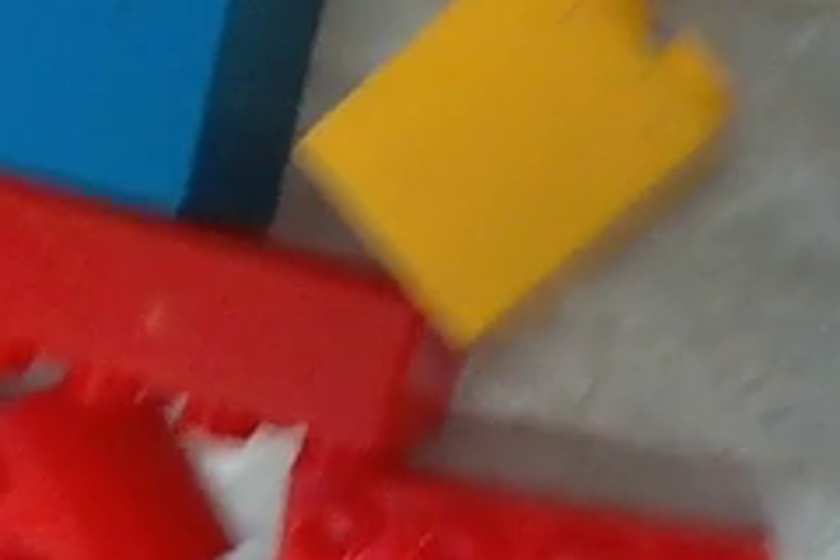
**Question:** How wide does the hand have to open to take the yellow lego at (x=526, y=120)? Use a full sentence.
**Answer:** The true width of the yellow lego at (x=526, y=120) is 41 mm.

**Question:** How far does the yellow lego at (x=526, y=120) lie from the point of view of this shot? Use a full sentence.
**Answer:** The yellow lego at (x=526, y=120) lies at roughly 158 mm from the camera.

